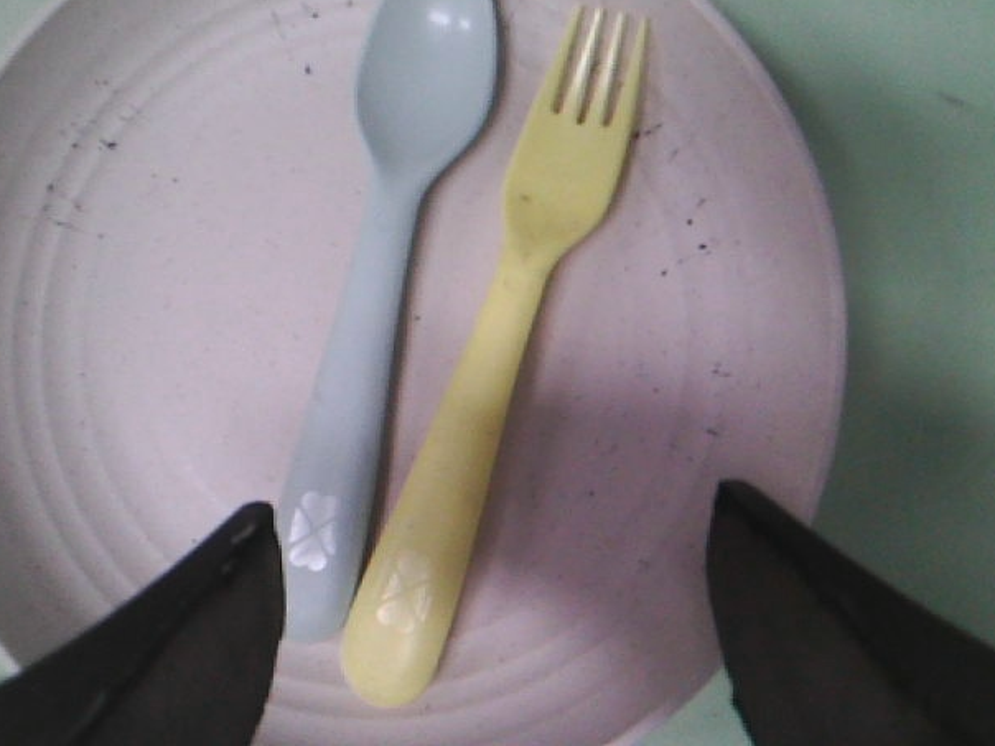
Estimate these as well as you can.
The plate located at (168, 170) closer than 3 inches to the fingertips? Nope.
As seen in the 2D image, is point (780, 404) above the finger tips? Yep.
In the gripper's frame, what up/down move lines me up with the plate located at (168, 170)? Up 3.8 centimetres.
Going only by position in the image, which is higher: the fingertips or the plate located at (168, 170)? The plate located at (168, 170).
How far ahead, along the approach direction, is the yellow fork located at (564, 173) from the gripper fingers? Roughly 8.9 centimetres.
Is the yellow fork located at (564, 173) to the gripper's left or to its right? Right.
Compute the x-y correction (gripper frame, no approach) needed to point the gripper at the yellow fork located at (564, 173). Right 1.4 centimetres and up 3.9 centimetres.
